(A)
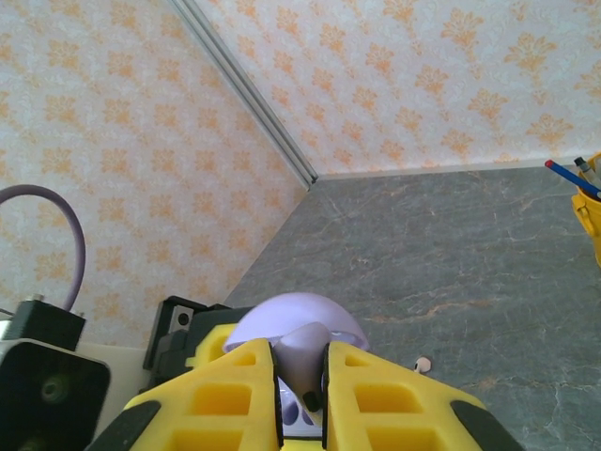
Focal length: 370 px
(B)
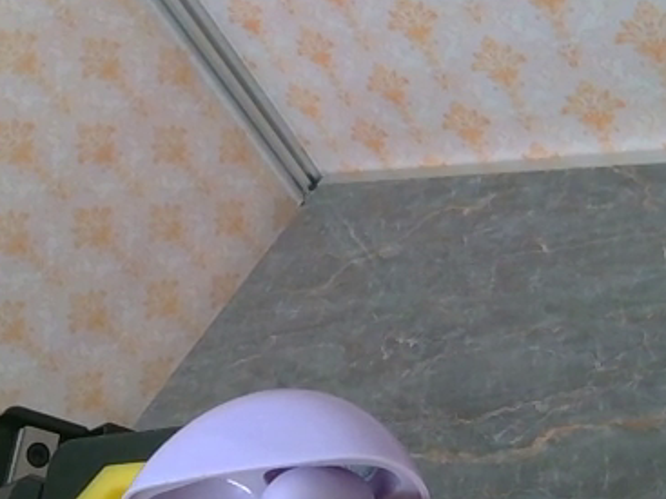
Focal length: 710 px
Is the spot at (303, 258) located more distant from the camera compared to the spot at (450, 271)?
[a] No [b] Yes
b
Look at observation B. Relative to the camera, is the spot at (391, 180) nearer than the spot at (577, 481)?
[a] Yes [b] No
b
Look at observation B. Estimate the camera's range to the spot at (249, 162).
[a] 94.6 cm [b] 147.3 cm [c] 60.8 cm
a
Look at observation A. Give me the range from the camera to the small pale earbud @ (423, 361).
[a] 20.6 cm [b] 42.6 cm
b
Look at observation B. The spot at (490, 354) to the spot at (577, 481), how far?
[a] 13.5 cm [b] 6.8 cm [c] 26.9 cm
a
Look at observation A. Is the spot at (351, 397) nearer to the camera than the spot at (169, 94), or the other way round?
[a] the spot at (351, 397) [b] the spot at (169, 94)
a
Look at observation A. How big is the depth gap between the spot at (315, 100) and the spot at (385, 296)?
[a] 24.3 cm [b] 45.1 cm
a
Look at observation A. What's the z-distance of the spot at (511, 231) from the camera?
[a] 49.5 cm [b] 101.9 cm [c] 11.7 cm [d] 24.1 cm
a
